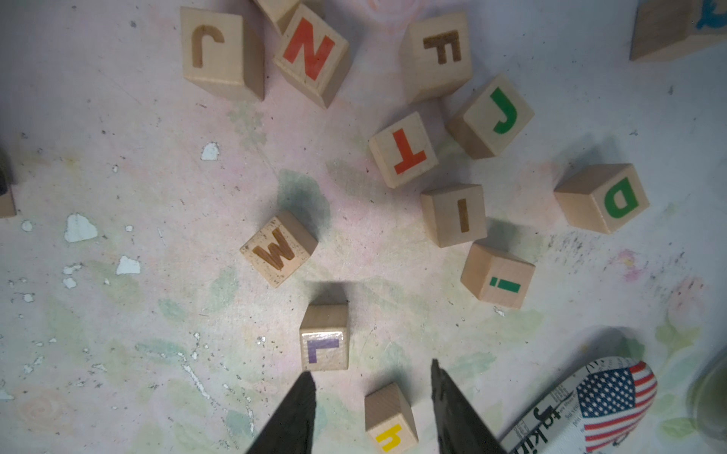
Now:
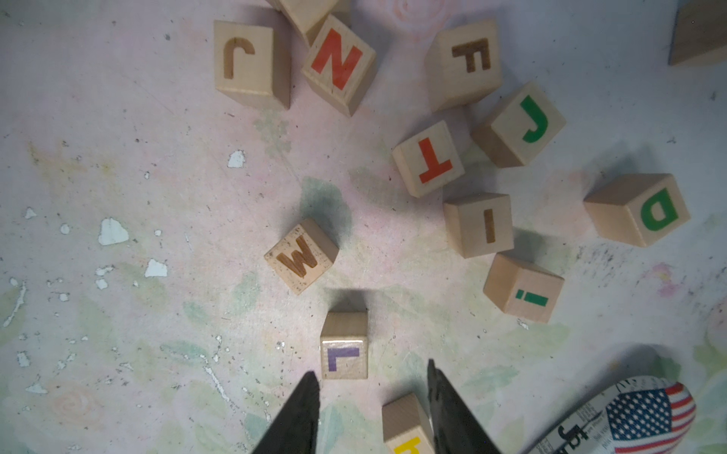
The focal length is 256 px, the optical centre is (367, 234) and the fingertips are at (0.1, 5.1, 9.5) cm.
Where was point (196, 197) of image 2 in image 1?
[169, 191]
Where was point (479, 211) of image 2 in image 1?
[453, 201]
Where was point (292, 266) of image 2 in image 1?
[269, 259]
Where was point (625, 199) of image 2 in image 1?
[590, 189]
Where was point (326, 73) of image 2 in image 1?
[299, 63]
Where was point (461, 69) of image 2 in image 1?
[432, 60]
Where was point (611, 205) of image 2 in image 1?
[578, 194]
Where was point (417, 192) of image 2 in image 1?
[393, 183]
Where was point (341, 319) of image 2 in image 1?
[321, 312]
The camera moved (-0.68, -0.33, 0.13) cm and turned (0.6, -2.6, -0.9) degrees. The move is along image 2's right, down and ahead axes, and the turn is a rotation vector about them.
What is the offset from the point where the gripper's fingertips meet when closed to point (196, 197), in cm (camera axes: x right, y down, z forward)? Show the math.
Match in image 1: (169, 191)
Lens distortion: small
Corrected for the turn = (169, 191) rotated by (-0.6, 2.6, 0.9) degrees = (188, 192)
Parallax in x = 188 − 196 = -8 px, too small to triangulate
Estimated depth ≈ 17.1 cm
Right of the camera = (x − centre x) × depth / focal length = (196 − 367) × 17.1 / 256 = -11.4 cm
Down from the camera = (y − centre y) × depth / focal length = (197 − 234) × 17.1 / 256 = -2.5 cm
Offset = (right, down, depth) − fingertips = (-11.4, -2.5, 17.1) − (0.1, 5.1, 9.5) = (-11.5, -7.6, 7.6) cm
Between the fingers? no
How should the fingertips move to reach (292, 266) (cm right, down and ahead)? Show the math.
Match in image 1: (269, 259)
Lens distortion: small, but non-square pixels can throw off triangulation
Estimated depth ≈ 15.0 cm
Right of the camera ≈ -4.4 cm
Down from the camera ≈ 1.7 cm
Offset = (right, down, depth) − fingertips = (-4.4, 1.7, 15.0) − (0.1, 5.1, 9.5) = (-4.5, -3.4, 5.5) cm
Between the fingers? no
